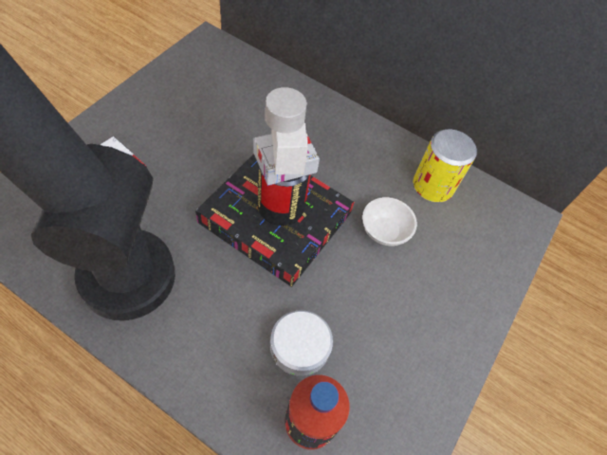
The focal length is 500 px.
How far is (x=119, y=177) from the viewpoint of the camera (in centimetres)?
55.8

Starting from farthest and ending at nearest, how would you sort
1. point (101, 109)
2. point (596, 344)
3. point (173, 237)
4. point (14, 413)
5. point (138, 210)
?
point (596, 344)
point (14, 413)
point (101, 109)
point (173, 237)
point (138, 210)

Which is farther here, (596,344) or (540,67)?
(596,344)

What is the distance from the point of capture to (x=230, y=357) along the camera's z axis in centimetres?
69.2

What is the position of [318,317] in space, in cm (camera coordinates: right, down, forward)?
(2.1, 12.5, 69.8)

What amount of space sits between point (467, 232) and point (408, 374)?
27.2cm

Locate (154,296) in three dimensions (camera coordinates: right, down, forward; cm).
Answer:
(-20.7, 9.5, 69.2)

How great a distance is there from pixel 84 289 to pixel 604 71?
2.645 feet

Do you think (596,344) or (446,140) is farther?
(596,344)

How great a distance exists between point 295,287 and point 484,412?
1070 millimetres

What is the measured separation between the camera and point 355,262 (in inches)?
31.06

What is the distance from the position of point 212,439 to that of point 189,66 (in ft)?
2.264

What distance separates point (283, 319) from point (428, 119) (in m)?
0.525

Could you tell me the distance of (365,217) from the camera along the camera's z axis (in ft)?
2.659

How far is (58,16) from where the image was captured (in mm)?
2290

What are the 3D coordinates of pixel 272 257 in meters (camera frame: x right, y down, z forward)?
(-0.045, 0.044, 0.738)

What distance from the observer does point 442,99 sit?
3.049 ft

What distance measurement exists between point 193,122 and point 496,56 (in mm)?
530

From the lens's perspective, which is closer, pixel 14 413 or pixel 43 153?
pixel 43 153

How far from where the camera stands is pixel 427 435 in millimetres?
662

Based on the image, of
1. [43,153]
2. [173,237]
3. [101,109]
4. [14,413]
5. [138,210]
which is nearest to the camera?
[43,153]

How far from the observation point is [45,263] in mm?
740

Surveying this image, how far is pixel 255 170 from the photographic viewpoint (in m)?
0.819
